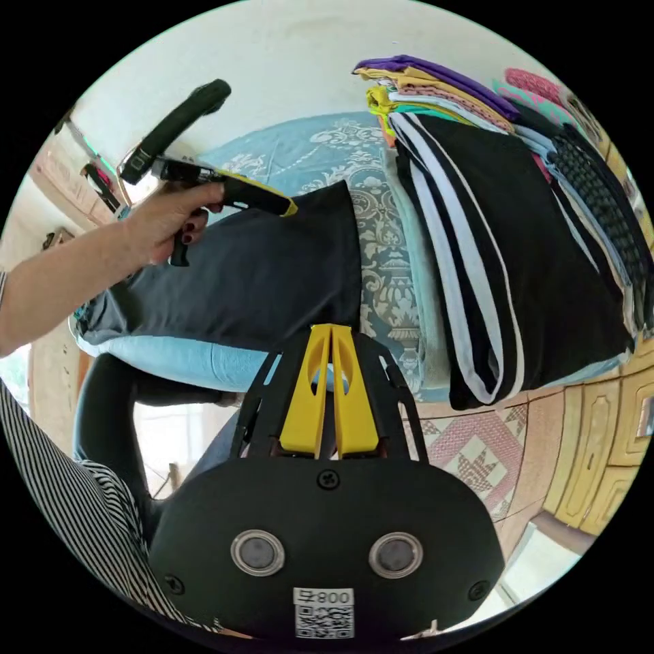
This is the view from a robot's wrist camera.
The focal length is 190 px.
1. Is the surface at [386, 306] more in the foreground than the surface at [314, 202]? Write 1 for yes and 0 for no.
1
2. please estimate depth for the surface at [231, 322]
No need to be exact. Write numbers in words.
thirty centimetres
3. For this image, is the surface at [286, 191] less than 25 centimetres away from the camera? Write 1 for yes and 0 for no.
0
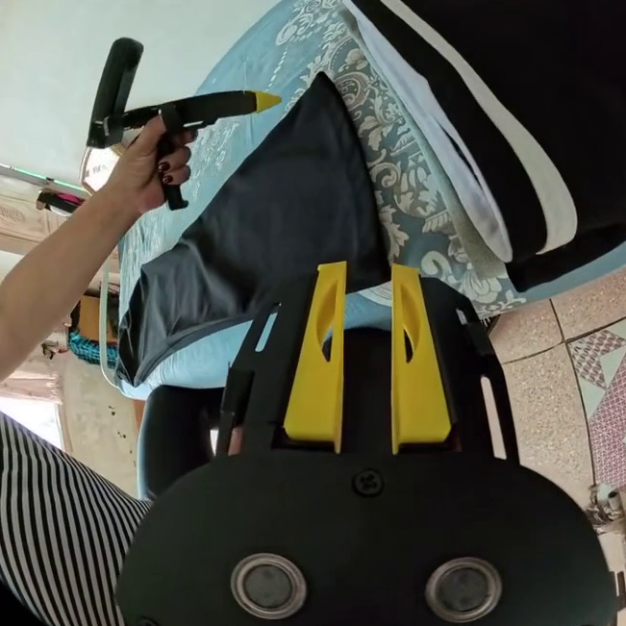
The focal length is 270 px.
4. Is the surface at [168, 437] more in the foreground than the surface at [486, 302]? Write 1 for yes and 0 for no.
0
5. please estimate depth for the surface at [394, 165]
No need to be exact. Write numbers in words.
twenty-seven centimetres
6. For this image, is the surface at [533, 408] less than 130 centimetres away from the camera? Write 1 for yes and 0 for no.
1
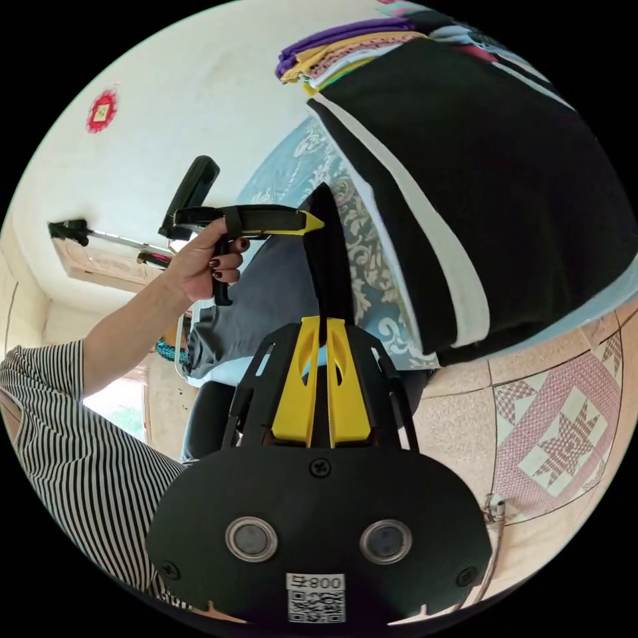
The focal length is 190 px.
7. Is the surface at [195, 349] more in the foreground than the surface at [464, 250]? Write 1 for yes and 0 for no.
0
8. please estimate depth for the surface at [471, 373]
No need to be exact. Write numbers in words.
sixty-six centimetres
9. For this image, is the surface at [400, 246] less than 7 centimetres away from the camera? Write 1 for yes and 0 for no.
0
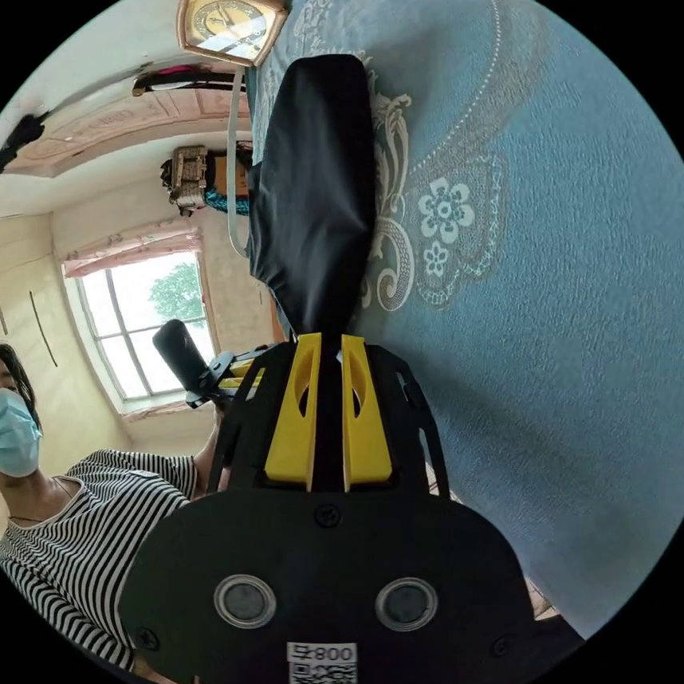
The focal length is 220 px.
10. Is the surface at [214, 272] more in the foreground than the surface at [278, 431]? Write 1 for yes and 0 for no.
0
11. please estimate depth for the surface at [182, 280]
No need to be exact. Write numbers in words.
three hundred four centimetres
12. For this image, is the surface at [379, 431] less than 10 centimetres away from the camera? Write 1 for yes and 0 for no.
1
